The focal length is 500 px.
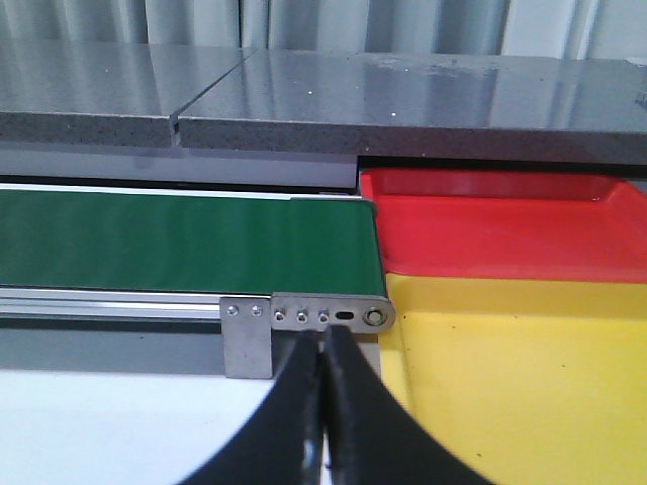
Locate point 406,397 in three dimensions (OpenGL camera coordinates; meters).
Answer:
(0.053, -0.102, -0.307)

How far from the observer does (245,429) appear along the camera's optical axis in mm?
74

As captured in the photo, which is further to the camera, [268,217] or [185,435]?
[268,217]

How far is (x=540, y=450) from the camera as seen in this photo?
0.30 m

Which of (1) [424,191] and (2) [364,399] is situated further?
(1) [424,191]

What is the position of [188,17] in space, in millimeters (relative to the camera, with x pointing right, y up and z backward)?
(-309, 501, -1178)

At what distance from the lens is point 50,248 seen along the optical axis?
0.37 meters

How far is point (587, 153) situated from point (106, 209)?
52.5 cm

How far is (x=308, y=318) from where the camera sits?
1.071ft

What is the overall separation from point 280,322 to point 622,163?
489 millimetres

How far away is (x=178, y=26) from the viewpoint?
1183 mm

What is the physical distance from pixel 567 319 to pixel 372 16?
96.2 cm

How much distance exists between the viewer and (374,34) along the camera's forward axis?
1.20 meters

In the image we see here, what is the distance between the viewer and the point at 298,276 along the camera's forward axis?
0.34 metres

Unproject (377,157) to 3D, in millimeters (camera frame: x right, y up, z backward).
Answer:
(73, 93, -631)

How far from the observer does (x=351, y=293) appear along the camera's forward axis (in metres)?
0.33

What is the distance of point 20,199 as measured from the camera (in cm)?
43.8

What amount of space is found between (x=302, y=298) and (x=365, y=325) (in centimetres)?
4.6

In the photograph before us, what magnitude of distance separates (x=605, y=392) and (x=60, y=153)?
63.2cm

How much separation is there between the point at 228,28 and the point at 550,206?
0.85 m

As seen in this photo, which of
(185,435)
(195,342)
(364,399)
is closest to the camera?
(364,399)

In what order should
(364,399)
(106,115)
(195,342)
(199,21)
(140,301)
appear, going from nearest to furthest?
1. (364,399)
2. (140,301)
3. (195,342)
4. (106,115)
5. (199,21)

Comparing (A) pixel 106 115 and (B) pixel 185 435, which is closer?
(B) pixel 185 435
